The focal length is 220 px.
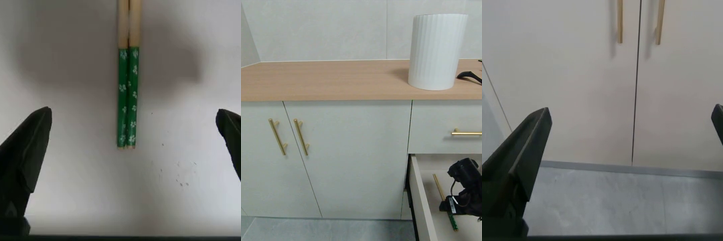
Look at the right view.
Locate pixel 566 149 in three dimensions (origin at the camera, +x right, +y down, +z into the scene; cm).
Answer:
(-12.2, 10.1, 74.4)

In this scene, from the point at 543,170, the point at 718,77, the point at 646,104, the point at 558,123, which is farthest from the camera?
the point at 543,170

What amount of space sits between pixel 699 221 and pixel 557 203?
49.7cm

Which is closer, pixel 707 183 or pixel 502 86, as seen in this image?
pixel 502 86

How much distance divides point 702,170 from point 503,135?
69.3 centimetres

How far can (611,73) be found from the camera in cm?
54.6

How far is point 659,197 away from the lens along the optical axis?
30.40 inches

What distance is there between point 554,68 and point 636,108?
241 mm

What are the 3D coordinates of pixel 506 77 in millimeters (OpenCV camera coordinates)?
(-258, -116, 594)

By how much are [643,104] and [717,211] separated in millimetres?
477

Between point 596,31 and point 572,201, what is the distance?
1.918 feet

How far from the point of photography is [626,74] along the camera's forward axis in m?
0.54

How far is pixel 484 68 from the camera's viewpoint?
23.10 inches

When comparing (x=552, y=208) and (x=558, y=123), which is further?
(x=552, y=208)

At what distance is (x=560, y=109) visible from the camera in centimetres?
63.9

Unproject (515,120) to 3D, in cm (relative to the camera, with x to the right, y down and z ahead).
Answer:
(-27.1, 0.2, 69.0)

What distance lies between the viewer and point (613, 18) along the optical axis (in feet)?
1.52

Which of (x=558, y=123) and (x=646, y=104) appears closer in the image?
(x=646, y=104)

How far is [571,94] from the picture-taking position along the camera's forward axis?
602 millimetres

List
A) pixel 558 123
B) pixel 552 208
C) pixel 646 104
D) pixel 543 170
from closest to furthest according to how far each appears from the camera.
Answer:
pixel 646 104, pixel 558 123, pixel 552 208, pixel 543 170

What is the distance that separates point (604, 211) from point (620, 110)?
1.222 ft

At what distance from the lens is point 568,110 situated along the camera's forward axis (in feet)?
2.10

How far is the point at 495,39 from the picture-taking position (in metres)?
0.53
